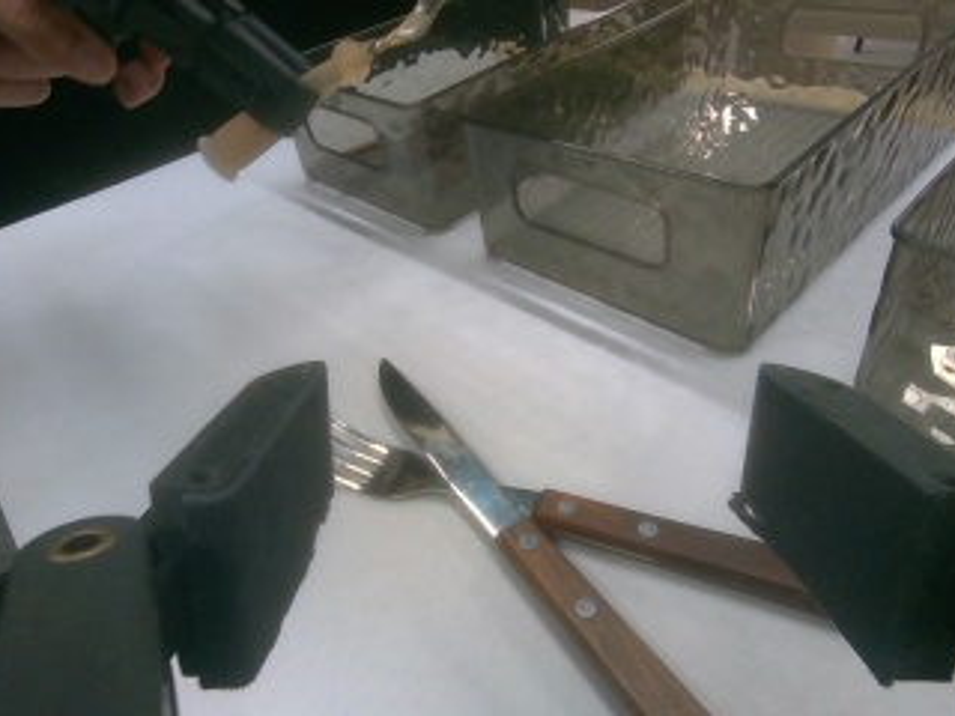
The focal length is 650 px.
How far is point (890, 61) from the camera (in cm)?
39.1
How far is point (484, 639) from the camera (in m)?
0.192
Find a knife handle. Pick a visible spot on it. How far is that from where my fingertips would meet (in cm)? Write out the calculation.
Where the fingertips would meet: at (531, 396), depth ≈ 11.2 cm
Knife handle: at (649, 687), depth ≈ 16.5 cm
Ahead = object depth − fingertip depth = 16.5 − 11.2 = 5.3 cm
Right of the fingertips ≈ 3.4 cm
Down from the fingertips ≈ 7.7 cm
Total distance = √(ahead² + right² + down²) = √(5.3² + 3.4² + 7.7²) = 9.9 cm
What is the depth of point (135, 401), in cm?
30.0
